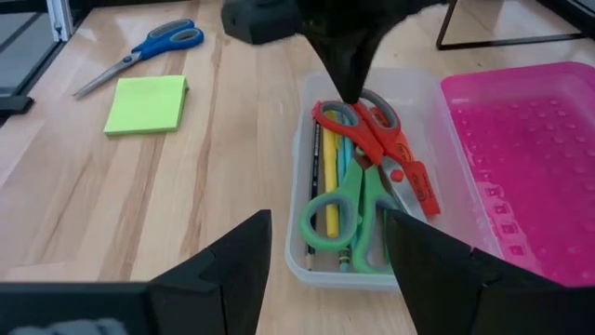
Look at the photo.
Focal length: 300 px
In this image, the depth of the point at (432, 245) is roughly 7.5 centimeters.
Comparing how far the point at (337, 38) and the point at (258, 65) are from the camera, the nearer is the point at (337, 38).
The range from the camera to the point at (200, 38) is 42.2 centimeters.
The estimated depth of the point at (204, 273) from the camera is 6.1 centimeters.
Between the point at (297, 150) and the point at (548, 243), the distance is 20.7 centimeters.
